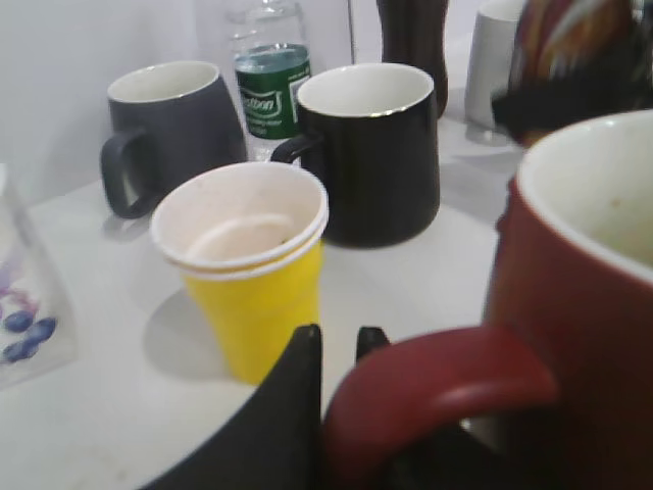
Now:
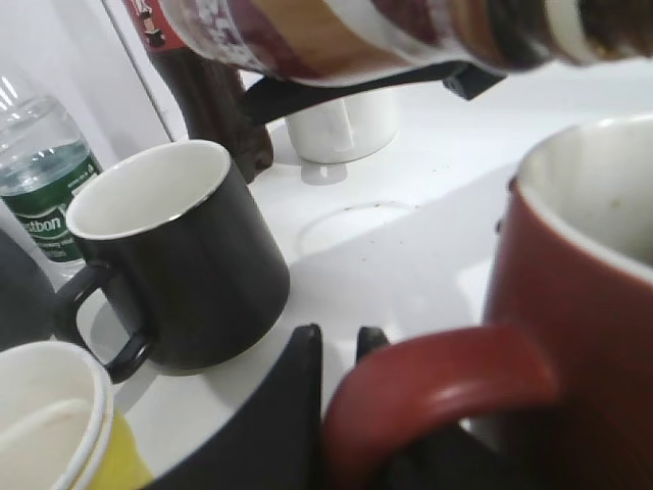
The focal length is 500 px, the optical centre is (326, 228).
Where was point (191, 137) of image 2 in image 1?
hidden
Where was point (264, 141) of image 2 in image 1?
[442, 94]
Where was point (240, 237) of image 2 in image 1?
[420, 151]
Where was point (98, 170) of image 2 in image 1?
[310, 74]
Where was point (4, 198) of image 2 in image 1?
[238, 73]
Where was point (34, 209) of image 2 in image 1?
[257, 89]
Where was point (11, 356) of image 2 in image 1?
[250, 171]
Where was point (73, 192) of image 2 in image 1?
[291, 84]
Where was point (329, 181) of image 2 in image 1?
[490, 143]
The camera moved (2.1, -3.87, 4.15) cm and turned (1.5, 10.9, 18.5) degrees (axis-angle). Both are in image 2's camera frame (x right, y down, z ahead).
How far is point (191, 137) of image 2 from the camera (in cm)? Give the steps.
Match in image 1: hidden, so can't triangulate
Depth ≈ 30.0 cm
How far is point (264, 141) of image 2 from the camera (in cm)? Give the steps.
Match in image 1: (442, 94)
Lens distortion: small
With the camera's turn undone = (442, 94) rotated by (-1.5, -10.9, -18.5) degrees = (301, 96)
Shift in y = 96 − 141 = -45 px
Pixels from centre = 96 − 228 = -132 px
Depth = (focal length × move down − pixels from centre × move ahead) ÷ shift = (500 × (-3.87) − (-132) × 4.15) ÷ (-45) = (-1935 − (-547.8)) ÷ (-45) = -1387.2 ÷ (-45) = 30.8 cm
